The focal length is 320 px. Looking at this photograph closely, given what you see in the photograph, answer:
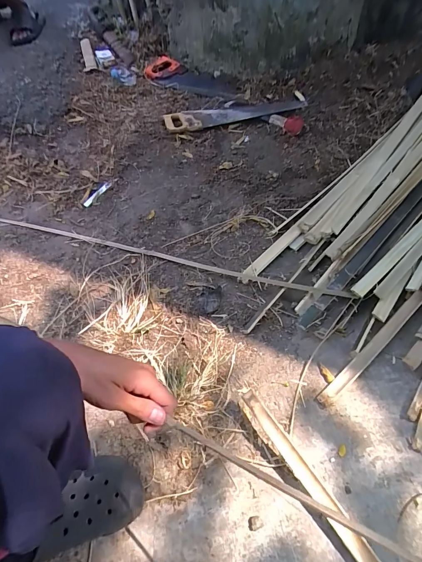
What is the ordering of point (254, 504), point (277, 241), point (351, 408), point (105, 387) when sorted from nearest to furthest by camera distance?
point (105, 387) < point (254, 504) < point (351, 408) < point (277, 241)

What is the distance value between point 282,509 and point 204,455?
0.152 m

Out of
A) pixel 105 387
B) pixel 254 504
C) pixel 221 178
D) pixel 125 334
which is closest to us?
pixel 105 387

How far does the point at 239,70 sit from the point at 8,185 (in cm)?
103.8

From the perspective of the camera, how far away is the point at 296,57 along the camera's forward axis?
1245mm

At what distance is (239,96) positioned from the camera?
4.102 ft

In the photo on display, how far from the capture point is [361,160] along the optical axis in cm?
100.3

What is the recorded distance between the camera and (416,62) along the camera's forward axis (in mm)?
1145

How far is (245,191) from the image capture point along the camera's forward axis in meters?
1.006

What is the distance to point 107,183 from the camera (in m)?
1.091

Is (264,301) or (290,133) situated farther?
(290,133)

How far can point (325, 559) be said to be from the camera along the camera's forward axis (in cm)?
48.6

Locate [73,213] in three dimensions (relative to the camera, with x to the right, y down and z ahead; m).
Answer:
(-0.438, -0.215, 1.020)

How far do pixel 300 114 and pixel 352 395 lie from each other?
3.154 feet

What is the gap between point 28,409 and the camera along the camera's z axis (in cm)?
23.0

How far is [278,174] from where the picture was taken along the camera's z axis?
102.7cm

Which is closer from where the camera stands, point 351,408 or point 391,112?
point 351,408

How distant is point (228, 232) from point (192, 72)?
98.0 cm

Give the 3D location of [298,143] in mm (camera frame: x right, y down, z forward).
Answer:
(301, -473, 1105)

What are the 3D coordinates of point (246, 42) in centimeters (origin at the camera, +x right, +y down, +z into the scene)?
(14.4, -95.4, 128.2)

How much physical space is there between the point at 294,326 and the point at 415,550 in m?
0.410

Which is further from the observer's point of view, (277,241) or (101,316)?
(277,241)

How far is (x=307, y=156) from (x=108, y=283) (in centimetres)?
76.1
